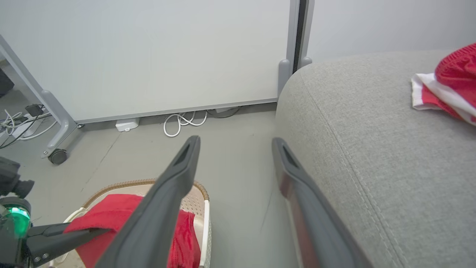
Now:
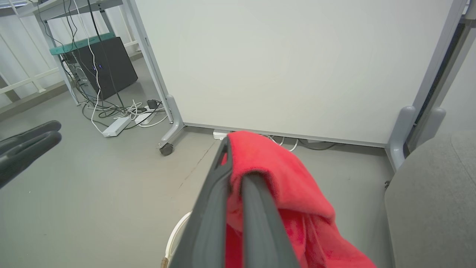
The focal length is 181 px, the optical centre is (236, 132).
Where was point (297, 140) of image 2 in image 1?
[206, 112]
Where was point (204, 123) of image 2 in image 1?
[101, 116]
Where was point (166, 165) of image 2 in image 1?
[60, 174]
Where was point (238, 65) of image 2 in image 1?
[115, 40]
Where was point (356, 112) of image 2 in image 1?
[245, 73]
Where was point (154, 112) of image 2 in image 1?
[39, 119]
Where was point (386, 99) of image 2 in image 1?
[265, 56]
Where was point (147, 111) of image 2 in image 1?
[28, 119]
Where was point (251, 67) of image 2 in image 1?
[131, 41]
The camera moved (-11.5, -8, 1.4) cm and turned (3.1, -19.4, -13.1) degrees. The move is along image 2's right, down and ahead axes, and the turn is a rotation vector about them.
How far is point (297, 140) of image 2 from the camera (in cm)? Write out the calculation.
In image 1: (206, 112)
Lens distortion: small
Without the rotation = (206, 112) rotated by (-3.1, 19.4, 13.1) degrees = (272, 123)
Parallax in x = 272 − 297 = -25 px
Pixels from centre = 272 − 236 = 36 px
Depth = (focal length × move right − pixels from centre × move ahead) / parallax = (181 × (-11.5) − 36 × 1.4) / (-25) = (-2081.5 − 50.4) / (-25) = -2131.9 / (-25) = 85.3 cm
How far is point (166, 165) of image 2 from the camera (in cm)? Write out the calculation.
In image 1: (60, 174)
Lens distortion: too large to triangulate
Estimated depth ≈ 84.5 cm
